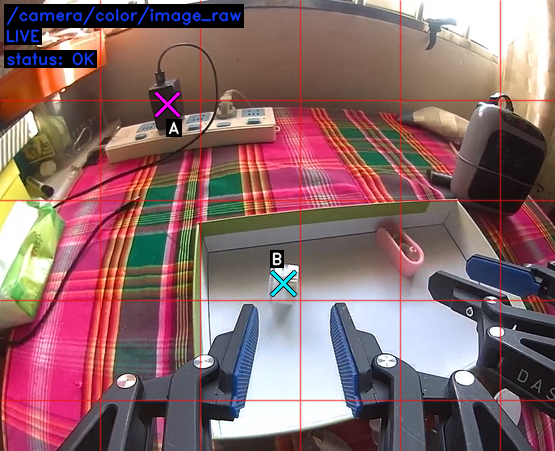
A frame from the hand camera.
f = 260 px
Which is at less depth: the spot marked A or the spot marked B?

the spot marked B

